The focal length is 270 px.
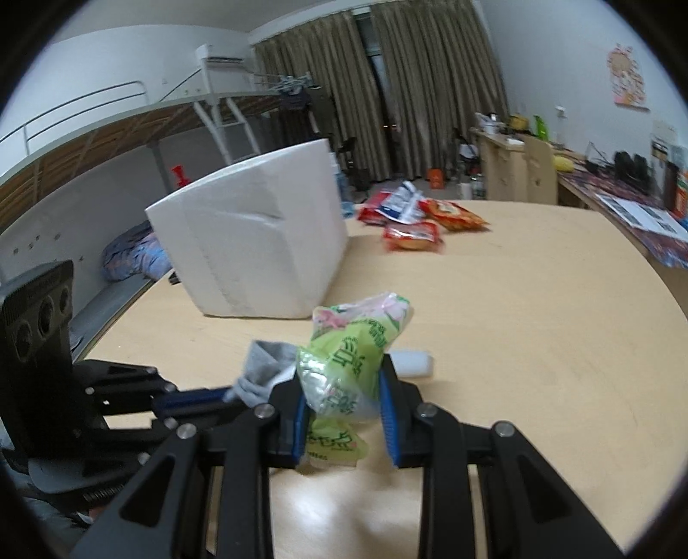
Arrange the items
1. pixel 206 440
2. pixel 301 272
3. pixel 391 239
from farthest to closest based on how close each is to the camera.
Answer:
pixel 391 239
pixel 301 272
pixel 206 440

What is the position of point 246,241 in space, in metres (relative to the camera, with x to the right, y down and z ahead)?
(-0.088, -0.046, 0.222)

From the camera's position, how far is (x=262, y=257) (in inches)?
9.08

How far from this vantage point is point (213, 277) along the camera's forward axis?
0.262m

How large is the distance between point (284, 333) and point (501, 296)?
0.735 ft

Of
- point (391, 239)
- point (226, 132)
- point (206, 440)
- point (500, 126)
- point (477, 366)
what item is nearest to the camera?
point (206, 440)

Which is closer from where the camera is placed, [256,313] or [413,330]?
[413,330]

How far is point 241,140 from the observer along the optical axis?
2.882 meters

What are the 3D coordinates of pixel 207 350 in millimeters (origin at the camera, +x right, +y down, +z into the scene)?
(-153, 64, 261)

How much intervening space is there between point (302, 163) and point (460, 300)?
0.205 meters

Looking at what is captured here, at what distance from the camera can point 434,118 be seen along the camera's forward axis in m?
2.688

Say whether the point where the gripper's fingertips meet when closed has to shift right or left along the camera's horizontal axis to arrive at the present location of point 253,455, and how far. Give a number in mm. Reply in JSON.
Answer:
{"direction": "left", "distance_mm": 25}

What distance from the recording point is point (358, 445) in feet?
0.316

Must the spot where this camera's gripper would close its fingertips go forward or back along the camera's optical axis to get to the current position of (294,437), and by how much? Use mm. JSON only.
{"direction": "back", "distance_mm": 59}

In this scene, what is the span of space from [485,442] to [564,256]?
0.328 meters

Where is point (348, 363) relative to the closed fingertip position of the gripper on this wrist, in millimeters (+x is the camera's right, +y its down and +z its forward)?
(0, -12, -40)

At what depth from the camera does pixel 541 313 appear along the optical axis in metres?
0.201

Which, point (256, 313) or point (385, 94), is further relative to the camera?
point (385, 94)

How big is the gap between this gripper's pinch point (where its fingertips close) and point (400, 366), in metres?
0.071

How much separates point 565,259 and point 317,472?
36.1 centimetres

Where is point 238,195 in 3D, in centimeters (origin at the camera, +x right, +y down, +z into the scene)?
(-8.7, -8.1, 19.4)

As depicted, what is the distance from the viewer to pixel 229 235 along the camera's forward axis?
0.221 metres

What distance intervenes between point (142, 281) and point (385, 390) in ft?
5.582

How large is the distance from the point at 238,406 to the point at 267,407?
0.066m

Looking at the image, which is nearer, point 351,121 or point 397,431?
point 397,431

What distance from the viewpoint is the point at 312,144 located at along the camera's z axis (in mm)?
256

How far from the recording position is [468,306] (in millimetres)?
234
